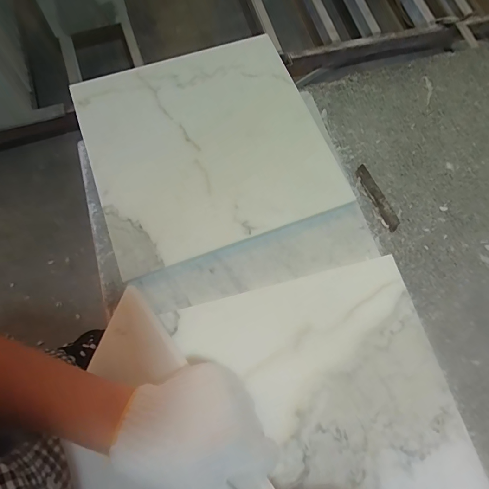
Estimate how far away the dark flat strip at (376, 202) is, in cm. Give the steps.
Edge pixels: (358, 166), (396, 229)
Real size ≈ 9.7 cm
Size in the image = √((396 − 358)² + (229 − 166)²) = 74 px
Focal length ≈ 340 px
Depth = focal length × real size / size in the image = 340 × 9.7 / 74 = 44.6 cm
